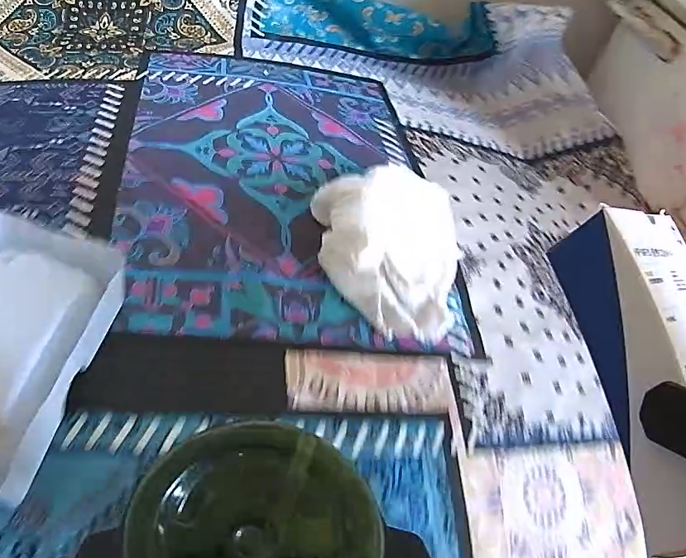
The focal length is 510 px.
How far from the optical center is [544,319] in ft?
0.98

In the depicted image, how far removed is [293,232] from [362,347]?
0.245 ft

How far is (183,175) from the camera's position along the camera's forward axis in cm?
27.4

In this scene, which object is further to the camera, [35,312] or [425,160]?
[425,160]

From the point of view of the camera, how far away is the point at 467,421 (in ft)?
0.76

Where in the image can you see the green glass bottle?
[251, 547]

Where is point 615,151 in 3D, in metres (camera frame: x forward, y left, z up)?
(0.381, -0.233, 0.114)

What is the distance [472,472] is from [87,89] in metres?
0.33

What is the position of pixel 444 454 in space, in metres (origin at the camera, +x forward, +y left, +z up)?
(0.218, -0.048, -0.077)

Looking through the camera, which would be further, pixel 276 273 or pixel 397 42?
pixel 397 42

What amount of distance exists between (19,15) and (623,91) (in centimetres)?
51.5

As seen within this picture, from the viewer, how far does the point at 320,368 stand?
224 mm

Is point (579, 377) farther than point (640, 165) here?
No

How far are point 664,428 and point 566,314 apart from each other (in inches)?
7.85

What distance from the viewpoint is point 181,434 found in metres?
0.18

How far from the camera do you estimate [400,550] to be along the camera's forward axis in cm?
8.4

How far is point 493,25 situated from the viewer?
39.6 centimetres

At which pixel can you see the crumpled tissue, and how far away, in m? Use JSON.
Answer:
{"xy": [390, 260], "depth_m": 0.253}

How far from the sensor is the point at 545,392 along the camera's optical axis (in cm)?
26.3
